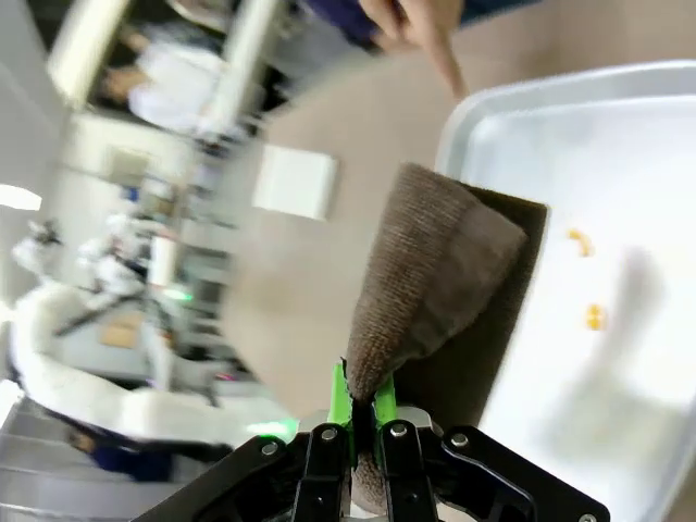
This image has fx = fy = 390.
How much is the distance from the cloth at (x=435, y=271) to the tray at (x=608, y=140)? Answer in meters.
0.25 meters
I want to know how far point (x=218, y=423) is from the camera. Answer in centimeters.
82 centimeters
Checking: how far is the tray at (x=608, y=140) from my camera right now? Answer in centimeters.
26 centimeters
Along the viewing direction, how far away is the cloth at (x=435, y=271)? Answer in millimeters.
117 millimeters
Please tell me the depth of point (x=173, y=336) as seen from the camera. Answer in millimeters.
2198 millimeters
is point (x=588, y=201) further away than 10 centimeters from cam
Yes
